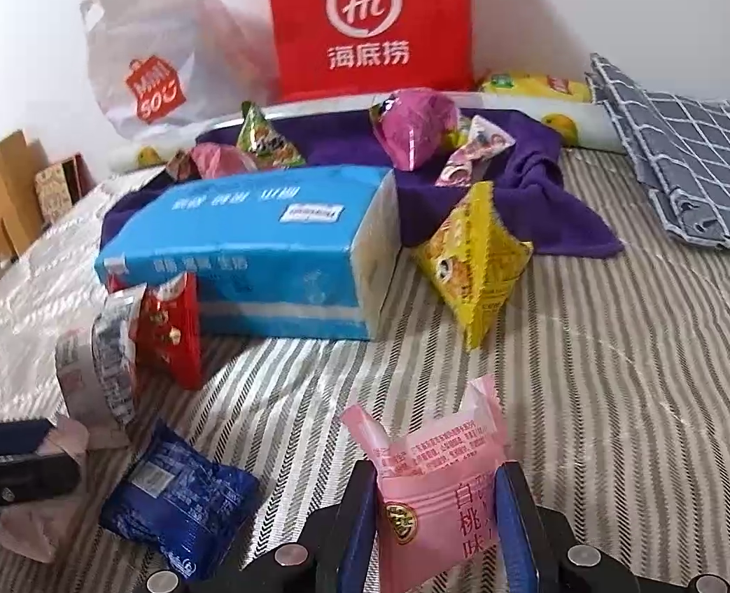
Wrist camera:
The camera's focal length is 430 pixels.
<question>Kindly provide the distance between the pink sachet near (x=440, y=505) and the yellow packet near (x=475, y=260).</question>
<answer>11.0 centimetres</answer>
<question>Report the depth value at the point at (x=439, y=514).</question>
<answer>9.4 centimetres</answer>
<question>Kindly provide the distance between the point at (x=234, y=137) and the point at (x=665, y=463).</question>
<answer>47.9 centimetres</answer>
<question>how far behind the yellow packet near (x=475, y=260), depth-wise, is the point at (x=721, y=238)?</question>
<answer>3.4 centimetres</answer>
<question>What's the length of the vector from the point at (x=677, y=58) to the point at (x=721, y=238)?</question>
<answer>40.4 centimetres</answer>
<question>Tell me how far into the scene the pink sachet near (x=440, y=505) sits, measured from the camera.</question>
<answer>9.5 centimetres</answer>
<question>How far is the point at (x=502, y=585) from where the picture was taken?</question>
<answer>10.7 centimetres</answer>
